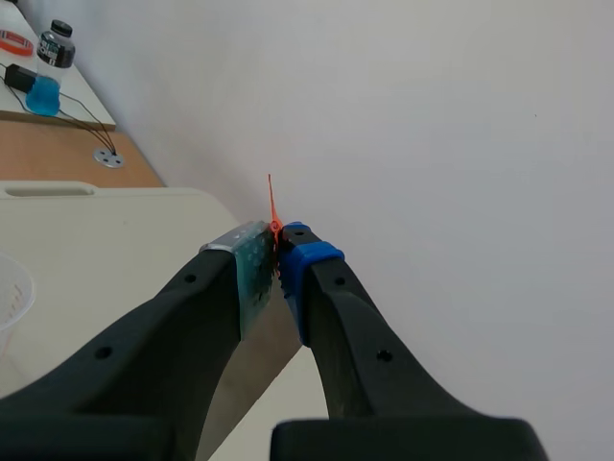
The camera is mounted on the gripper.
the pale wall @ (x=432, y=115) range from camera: 60 cm
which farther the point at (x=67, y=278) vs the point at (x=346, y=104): the point at (x=346, y=104)
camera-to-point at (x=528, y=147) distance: 53 cm
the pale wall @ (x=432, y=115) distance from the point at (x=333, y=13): 26 cm
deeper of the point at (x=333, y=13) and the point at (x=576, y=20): the point at (x=333, y=13)
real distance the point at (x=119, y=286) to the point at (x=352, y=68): 51 cm
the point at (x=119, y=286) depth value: 46 cm
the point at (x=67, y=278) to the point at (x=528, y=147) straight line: 62 cm
